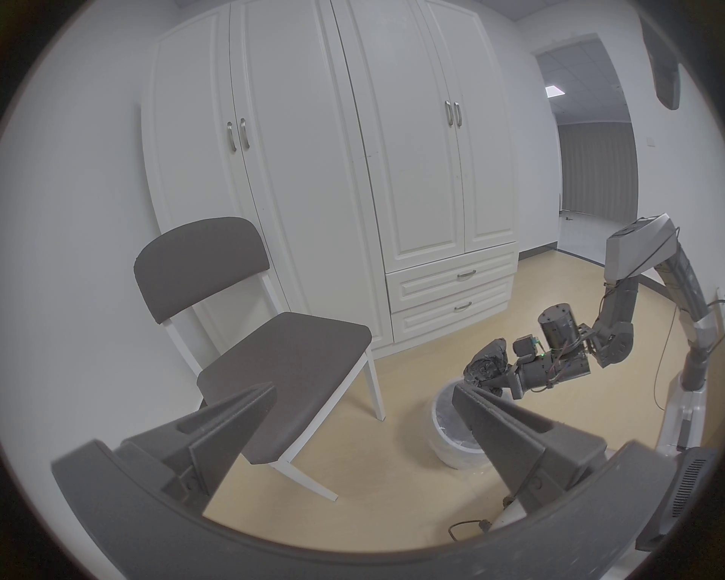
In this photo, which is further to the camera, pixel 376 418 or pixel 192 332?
pixel 192 332

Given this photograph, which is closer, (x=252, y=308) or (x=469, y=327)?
(x=252, y=308)

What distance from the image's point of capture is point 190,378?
0.697m

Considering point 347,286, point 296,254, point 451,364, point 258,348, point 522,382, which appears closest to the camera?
point 522,382

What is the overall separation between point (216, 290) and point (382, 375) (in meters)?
0.753

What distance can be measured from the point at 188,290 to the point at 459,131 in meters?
1.083

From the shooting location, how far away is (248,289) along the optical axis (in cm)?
66.6

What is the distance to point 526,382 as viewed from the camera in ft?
0.853

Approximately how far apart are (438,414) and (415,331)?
523 millimetres

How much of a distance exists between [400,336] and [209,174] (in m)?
1.026

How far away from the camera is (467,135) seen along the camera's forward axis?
0.615 meters

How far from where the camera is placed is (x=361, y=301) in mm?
805

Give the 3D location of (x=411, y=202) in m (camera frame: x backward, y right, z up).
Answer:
(-0.690, 0.189, 0.333)

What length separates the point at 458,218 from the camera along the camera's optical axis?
29.78 inches

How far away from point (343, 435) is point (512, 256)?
1.185 m

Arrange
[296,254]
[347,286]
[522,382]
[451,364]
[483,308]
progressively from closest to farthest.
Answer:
[522,382]
[296,254]
[347,286]
[451,364]
[483,308]

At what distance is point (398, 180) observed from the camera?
2.121 feet

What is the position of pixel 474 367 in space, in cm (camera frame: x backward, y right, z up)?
(-35.9, 23.5, -16.0)

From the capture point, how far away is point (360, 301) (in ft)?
2.636

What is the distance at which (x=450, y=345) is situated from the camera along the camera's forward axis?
941 mm

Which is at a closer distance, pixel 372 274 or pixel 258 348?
pixel 258 348

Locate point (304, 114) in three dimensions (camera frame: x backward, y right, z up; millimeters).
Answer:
(-487, -184, 573)

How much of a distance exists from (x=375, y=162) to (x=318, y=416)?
0.754 metres
